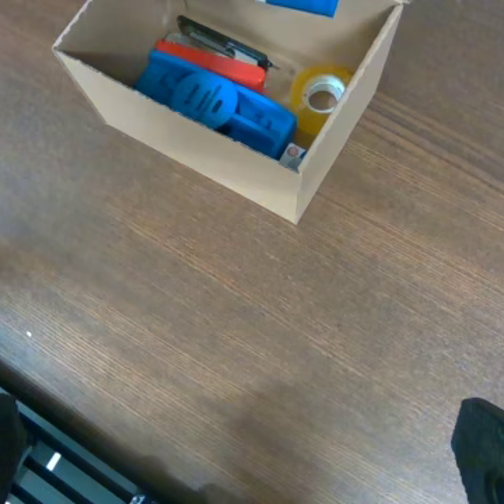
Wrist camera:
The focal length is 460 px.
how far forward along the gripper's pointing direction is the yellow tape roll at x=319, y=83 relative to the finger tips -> approx. 0.326 meters
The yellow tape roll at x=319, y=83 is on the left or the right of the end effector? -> right
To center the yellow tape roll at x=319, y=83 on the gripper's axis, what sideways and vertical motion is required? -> 0.064 meters right / 0.041 meters up
